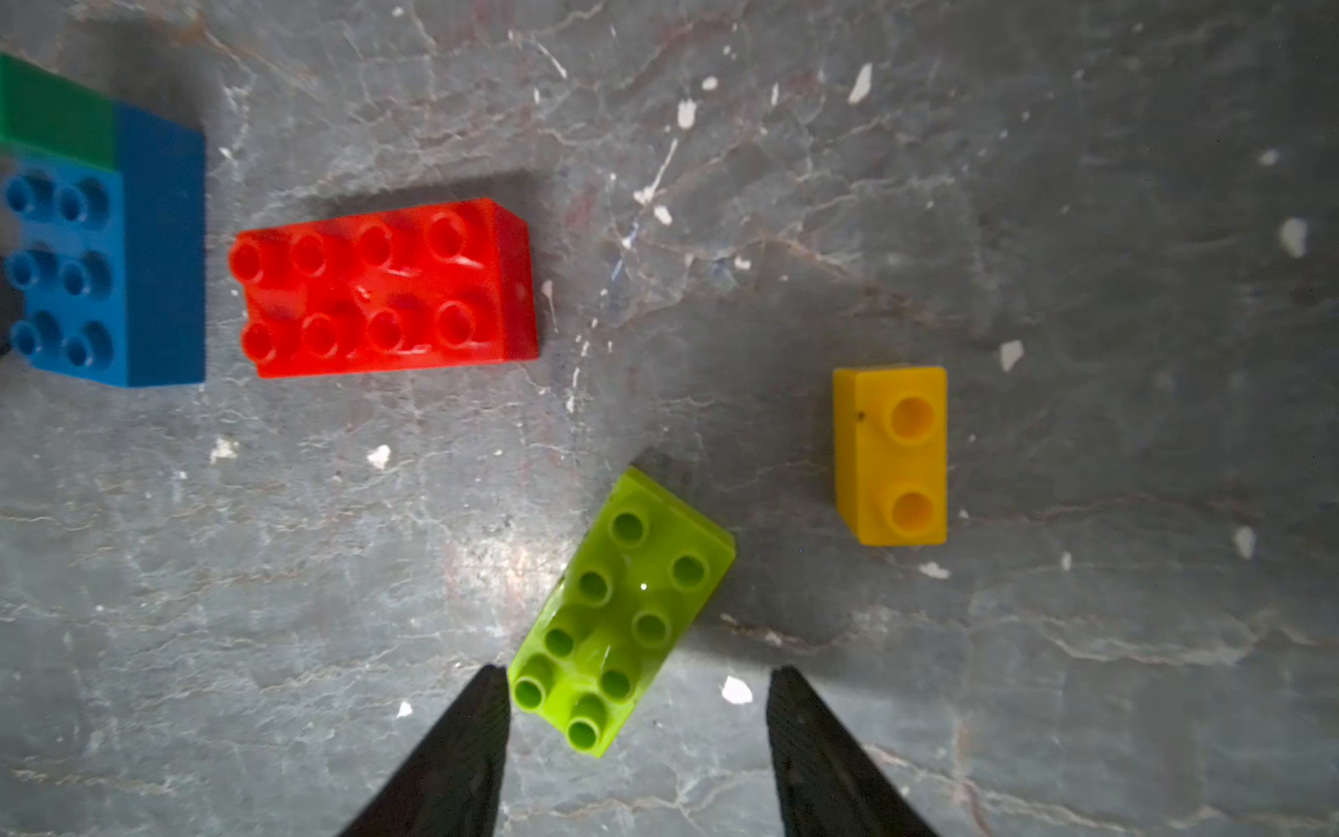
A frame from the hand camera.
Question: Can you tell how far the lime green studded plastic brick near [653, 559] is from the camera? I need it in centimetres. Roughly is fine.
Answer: Looks like 11 cm.

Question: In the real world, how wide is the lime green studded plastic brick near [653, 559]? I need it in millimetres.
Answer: It's about 29 mm across.

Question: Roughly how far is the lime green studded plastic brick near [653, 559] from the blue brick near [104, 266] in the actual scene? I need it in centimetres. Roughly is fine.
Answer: Approximately 15 cm.

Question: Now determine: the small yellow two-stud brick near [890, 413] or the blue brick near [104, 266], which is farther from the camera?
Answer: The blue brick is the more distant one.

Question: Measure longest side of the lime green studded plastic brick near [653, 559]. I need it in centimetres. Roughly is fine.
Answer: close to 6 cm

